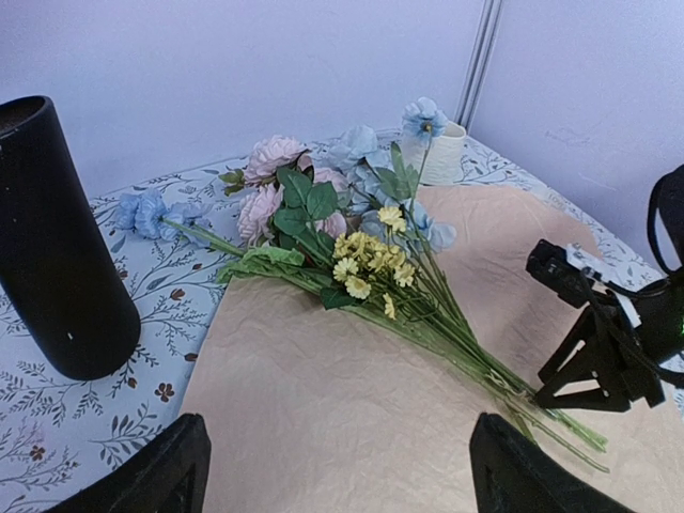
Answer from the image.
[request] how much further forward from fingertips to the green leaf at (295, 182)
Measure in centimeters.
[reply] Around 28.5 cm
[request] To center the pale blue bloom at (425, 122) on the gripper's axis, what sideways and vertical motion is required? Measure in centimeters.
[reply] Right: 10.9 cm, up: 4.9 cm
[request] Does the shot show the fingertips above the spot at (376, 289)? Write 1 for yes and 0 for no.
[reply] 0
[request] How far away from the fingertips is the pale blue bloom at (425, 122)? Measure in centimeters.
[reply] Around 41.8 cm
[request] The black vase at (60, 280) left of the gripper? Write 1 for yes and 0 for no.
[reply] 1
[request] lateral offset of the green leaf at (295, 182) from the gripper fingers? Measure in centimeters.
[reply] Left: 4.4 cm
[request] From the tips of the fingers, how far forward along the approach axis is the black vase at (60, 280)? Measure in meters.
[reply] Around 0.096 m
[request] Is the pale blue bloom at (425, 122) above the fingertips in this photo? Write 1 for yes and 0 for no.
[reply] 1
